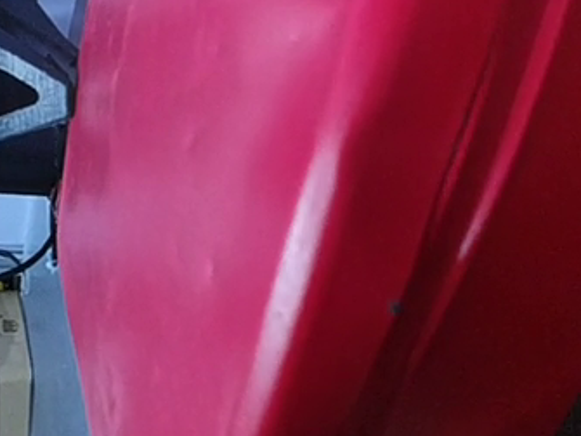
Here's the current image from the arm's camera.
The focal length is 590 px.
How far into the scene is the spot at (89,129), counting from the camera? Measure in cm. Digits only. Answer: 17.8
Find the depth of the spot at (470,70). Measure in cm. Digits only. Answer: 5.9
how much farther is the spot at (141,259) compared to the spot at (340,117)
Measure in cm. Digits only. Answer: 5.6
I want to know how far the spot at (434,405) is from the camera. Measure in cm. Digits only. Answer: 7.8
